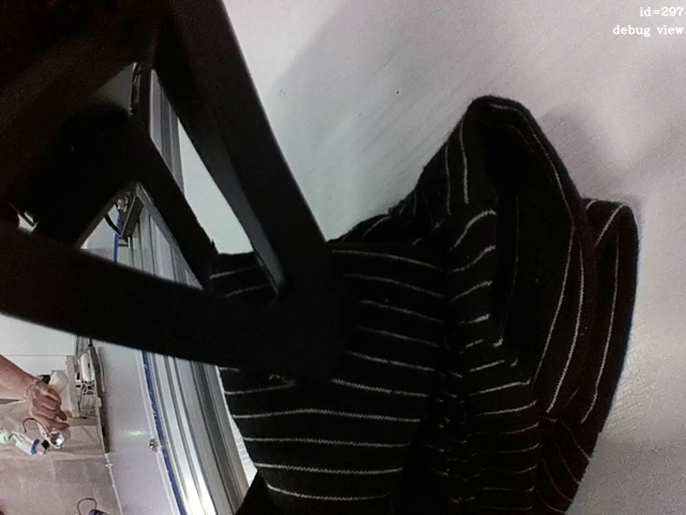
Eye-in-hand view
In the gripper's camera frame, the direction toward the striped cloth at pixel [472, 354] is up.
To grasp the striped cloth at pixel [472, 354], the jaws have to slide right.
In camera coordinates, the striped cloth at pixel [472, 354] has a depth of 2.5in.
